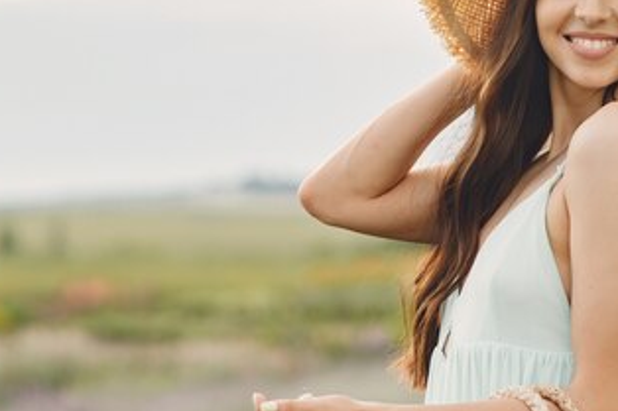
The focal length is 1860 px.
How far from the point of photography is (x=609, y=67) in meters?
2.38

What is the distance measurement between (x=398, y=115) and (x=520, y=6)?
393 mm

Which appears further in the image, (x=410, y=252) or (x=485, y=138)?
(x=410, y=252)

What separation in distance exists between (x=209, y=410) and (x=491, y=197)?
333 inches

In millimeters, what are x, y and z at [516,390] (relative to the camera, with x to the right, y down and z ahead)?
(241, 215, 2153)

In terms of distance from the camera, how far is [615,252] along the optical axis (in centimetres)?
215

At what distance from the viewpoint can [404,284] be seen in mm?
2964

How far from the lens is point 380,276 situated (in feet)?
74.8

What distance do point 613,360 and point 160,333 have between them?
17860mm

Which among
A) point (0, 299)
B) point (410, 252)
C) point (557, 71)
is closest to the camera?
point (557, 71)

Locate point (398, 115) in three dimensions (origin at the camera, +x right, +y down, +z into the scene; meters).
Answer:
(0.14, -0.14, 2.83)

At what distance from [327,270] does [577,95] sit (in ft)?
71.2

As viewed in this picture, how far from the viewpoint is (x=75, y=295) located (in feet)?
73.8

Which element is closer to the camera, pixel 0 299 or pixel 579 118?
pixel 579 118

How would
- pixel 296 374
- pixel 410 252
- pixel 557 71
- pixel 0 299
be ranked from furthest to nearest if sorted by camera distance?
pixel 0 299
pixel 296 374
pixel 410 252
pixel 557 71

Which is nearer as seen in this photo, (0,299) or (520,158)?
(520,158)

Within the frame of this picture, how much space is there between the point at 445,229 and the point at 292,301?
18709 millimetres

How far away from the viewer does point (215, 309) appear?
22108 mm

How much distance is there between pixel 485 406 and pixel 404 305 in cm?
81

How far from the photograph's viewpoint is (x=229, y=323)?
20.5 meters

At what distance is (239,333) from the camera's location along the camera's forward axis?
1920cm

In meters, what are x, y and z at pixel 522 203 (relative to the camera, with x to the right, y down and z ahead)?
(0.27, 0.00, 2.38)

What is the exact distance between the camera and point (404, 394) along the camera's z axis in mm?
10979
